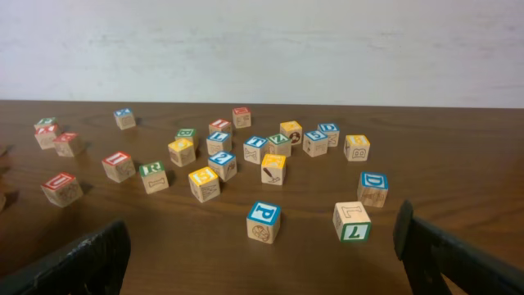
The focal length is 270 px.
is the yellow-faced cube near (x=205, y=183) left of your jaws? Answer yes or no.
yes
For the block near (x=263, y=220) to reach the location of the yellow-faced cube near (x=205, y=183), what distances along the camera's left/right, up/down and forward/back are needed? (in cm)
7.3 centimeters left, 3.2 centimeters up, 5.5 centimeters forward
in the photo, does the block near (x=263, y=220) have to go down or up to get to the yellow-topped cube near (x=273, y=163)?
up
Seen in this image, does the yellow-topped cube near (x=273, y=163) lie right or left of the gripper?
right
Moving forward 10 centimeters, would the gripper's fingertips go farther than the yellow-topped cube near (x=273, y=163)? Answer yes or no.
no
